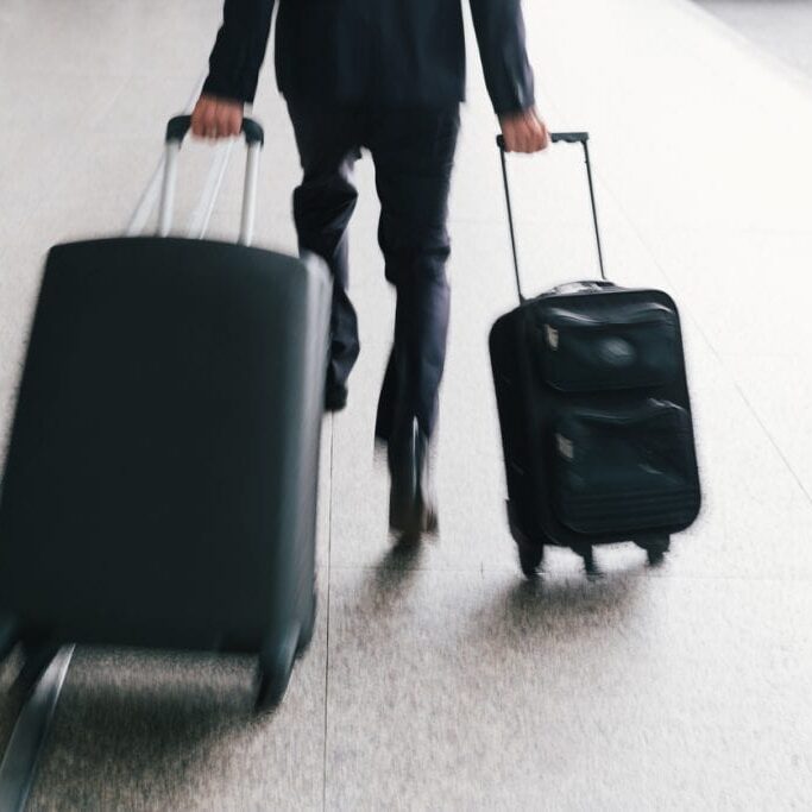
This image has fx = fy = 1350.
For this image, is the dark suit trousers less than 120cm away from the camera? No.
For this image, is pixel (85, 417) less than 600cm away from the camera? Yes.
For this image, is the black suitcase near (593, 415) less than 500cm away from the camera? Yes.
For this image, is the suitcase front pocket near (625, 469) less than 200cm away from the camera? No.
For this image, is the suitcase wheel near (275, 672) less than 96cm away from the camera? No.
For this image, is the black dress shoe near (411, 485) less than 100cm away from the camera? No.
